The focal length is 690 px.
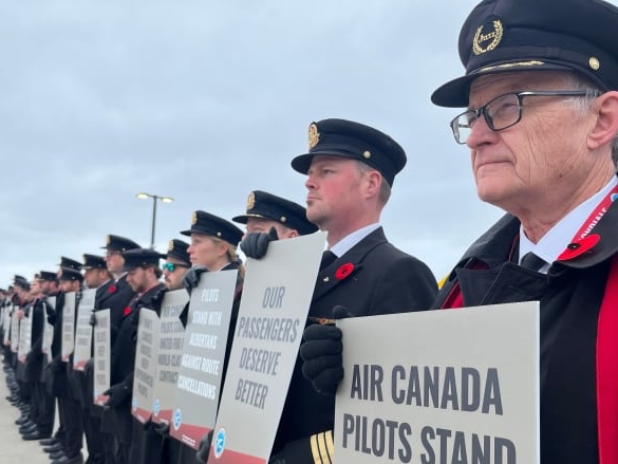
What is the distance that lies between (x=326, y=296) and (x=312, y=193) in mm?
569

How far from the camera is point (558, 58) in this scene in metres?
1.52

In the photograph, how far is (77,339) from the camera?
22.4 ft

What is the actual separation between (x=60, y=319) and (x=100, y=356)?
11.0ft

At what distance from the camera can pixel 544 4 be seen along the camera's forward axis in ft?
5.08

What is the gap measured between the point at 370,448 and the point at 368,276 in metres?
1.19

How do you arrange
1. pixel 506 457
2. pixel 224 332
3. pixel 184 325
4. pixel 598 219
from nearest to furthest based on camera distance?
pixel 506 457
pixel 598 219
pixel 224 332
pixel 184 325

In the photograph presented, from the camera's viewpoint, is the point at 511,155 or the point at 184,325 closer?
the point at 511,155

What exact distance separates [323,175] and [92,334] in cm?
412

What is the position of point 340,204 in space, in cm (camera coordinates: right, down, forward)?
(14, -12, 310)

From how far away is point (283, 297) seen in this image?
249cm

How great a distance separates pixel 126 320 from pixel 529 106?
4.82 metres

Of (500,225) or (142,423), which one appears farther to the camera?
(142,423)

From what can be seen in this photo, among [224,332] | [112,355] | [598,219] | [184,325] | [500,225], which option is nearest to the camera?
[598,219]

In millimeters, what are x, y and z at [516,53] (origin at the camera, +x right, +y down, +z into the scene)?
(461, -397, 1549)

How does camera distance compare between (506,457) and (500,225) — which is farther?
(500,225)

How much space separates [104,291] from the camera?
700 centimetres

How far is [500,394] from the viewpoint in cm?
129

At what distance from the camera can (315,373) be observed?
1.83 meters

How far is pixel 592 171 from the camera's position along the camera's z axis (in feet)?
5.20

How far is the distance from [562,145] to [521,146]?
0.09 metres

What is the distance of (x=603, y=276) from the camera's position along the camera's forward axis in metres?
1.35

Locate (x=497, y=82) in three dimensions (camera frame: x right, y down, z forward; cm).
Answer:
(44, -35, 164)
